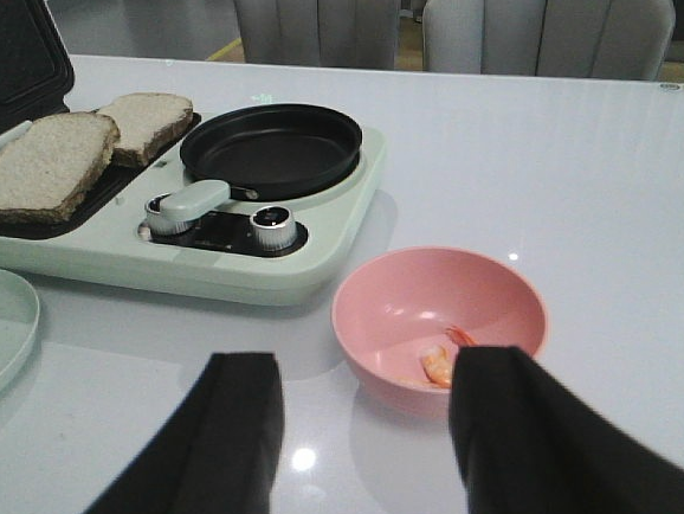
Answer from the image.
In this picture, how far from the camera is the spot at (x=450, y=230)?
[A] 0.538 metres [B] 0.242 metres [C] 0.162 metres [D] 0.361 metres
A
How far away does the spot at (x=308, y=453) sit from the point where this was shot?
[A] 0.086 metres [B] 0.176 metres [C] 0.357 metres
C
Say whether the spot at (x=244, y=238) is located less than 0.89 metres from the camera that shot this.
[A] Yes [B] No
A
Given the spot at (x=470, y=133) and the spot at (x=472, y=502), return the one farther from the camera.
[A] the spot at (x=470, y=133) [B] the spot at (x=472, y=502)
A
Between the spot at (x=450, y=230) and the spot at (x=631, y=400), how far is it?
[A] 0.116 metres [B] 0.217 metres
B
